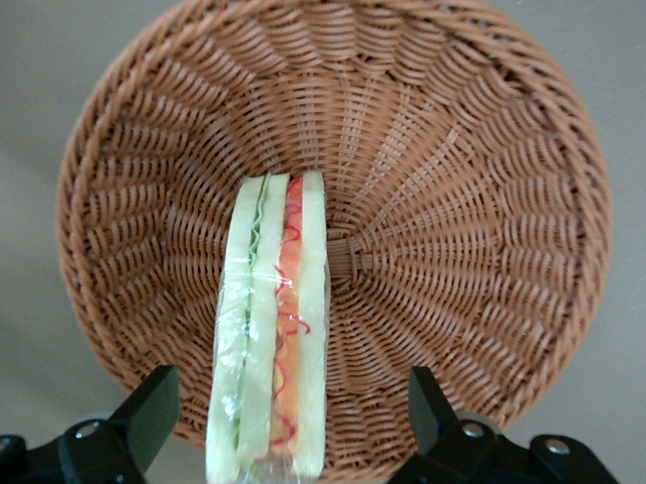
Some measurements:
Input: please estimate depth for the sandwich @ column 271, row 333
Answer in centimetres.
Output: It's about 17.4 cm away.
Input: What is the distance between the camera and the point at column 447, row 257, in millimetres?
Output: Looks like 252 mm.
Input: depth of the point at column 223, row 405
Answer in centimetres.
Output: It's 16.3 cm away.
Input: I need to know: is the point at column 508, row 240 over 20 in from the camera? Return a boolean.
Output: False
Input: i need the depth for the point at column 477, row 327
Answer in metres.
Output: About 0.262 m from the camera.
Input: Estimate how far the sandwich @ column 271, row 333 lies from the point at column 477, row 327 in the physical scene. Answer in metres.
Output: approx 0.155 m
